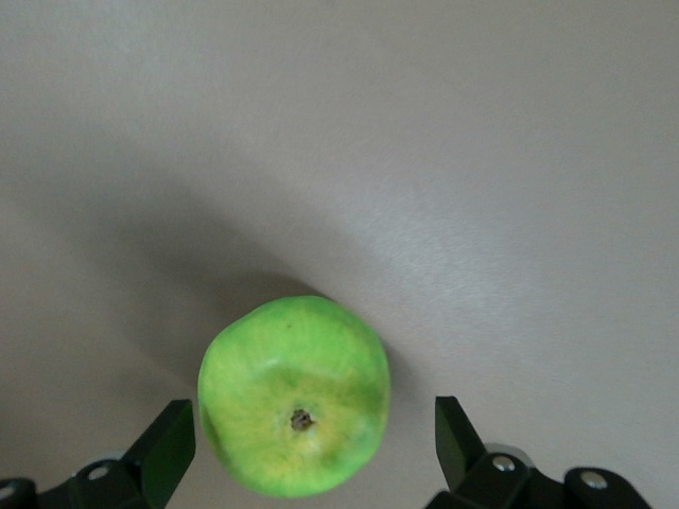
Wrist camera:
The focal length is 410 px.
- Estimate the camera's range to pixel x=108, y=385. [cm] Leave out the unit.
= 20.5
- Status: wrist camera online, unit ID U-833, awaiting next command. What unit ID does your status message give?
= U-833
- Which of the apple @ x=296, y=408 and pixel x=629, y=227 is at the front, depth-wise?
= apple @ x=296, y=408
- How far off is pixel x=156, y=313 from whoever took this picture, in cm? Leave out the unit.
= 20.6
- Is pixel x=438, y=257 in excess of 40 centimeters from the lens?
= No.
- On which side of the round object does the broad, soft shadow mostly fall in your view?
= Its upper left.
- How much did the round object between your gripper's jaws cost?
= I can't tell its price from the photo.
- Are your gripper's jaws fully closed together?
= No, they're open.
